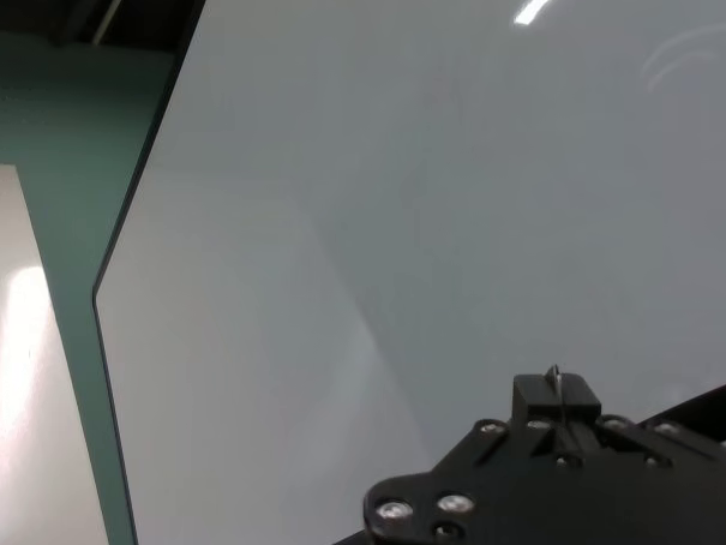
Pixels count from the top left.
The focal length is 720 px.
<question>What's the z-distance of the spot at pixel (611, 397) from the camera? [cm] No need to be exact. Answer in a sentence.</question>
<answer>The spot at pixel (611, 397) lies at roughly 28 centimeters from the camera.</answer>
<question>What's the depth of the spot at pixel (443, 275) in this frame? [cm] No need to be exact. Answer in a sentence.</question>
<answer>The camera sees the spot at pixel (443, 275) at a depth of 35 centimeters.</answer>
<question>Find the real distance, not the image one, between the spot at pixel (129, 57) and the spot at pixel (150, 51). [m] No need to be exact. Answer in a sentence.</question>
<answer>The real-world distance between the spot at pixel (129, 57) and the spot at pixel (150, 51) is approximately 0.09 meters.</answer>
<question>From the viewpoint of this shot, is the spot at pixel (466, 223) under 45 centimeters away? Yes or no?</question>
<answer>yes</answer>
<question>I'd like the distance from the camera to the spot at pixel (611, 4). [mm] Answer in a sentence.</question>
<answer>From where the picture was taken, the spot at pixel (611, 4) is about 272 millimeters away.</answer>
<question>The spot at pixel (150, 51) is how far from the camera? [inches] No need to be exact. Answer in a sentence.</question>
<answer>The spot at pixel (150, 51) sits 87 inches from the camera.</answer>
